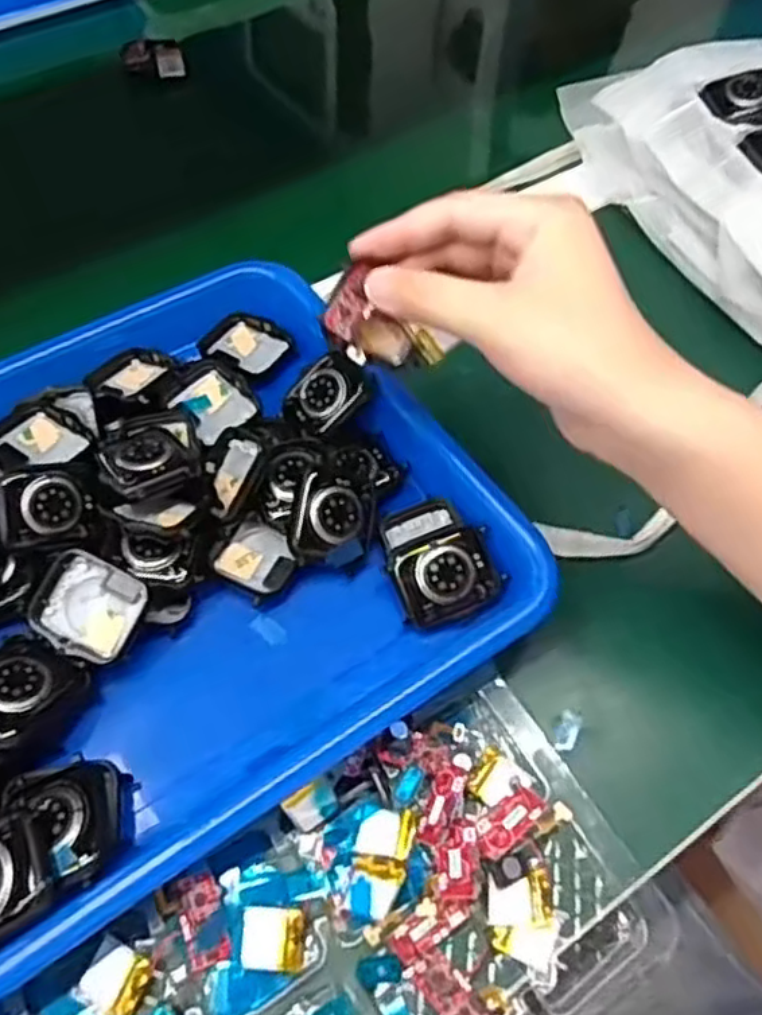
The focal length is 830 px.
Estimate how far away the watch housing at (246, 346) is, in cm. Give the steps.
Opposite edges: (214, 328), (285, 362)
Actual size ~ 4.0 cm
Size in the image = sqrt((285 - 214)**2 + (362 - 328)**2) = 79 px
Distance from the camera = focal length * actual size / size in the image = 830 * 4.0 / 79 = 42.0 cm
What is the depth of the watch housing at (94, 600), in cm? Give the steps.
Opposite edges: (40, 583), (134, 636)
Actual size ~ 4.3 cm
Size in the image = sqrt((134 - 40)**2 + (636 - 583)**2) = 108 px
Distance from the camera = focal length * actual size / size in the image = 830 * 4.3 / 108 = 33.0 cm
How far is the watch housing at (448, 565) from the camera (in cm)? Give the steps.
Opposite edges: (416, 505), (464, 620)
Actual size ~ 5.2 cm
Size in the image = sqrt((464 - 416)**2 + (620 - 505)**2) = 125 px
Distance from the camera = focal length * actual size / size in the image = 830 * 5.2 / 125 = 34.5 cm
